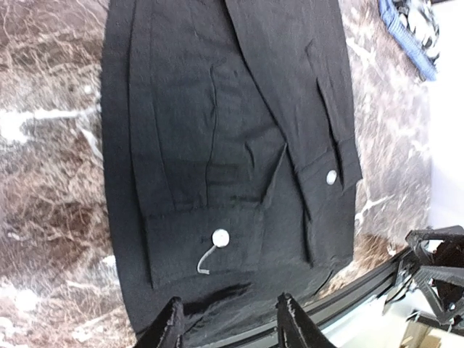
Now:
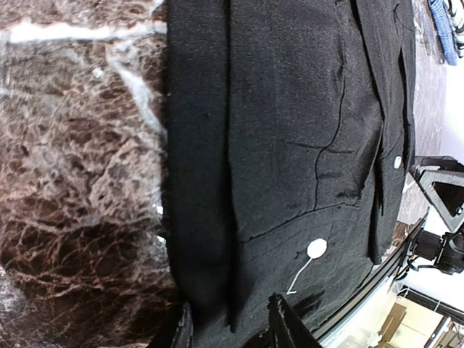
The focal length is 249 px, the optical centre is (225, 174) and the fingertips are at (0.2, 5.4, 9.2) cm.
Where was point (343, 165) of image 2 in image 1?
[237, 176]
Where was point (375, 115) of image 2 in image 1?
[276, 137]
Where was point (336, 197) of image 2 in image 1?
[229, 199]
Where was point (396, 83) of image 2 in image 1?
[312, 108]
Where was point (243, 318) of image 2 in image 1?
[158, 277]
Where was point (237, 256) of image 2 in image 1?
[144, 227]
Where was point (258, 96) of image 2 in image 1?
[146, 136]
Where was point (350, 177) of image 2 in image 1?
[246, 185]
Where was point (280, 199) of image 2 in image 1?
[174, 196]
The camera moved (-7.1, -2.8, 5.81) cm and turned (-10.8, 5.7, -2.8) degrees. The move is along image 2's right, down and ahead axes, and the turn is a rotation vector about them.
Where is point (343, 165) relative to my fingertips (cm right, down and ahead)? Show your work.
Match in image 1: (237, 176)
Lens distortion: noticeable, but triangulation still works here
With the camera's turn undone = (237, 176) rotated by (10.8, -5.7, 2.8) degrees = (213, 129)
Shift in x = 213 − 343 = -130 px
Pixels from centre = 213 − 225 = -12 px
Depth = (focal length × move right − pixels from centre × move ahead) / shift = (249 × (-7.1) − (-12) × 5.81) / (-130) = (-1767.9 − (-69.72)) / (-130) = -1698.18 / (-130) = 13.1 cm
Right of the camera ≈ 6.7 cm
Down from the camera ≈ -0.5 cm
Offset = (right, down, depth) − fingertips = (6.7, -0.5, 13.1) − (0.2, 5.4, 9.2) = (6.5, -5.9, 3.9) cm
Between the fingers? no
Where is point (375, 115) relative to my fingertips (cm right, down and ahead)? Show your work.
Match in image 1: (276, 137)
Lens distortion: too large to triangulate
Depth by eye ≈ 13.6 cm
Right of the camera ≈ 9.6 cm
Down from the camera ≈ -3.8 cm
Offset = (right, down, depth) − fingertips = (9.6, -3.8, 13.6) − (0.2, 5.4, 9.2) = (9.4, -9.2, 4.4) cm
Between the fingers? no
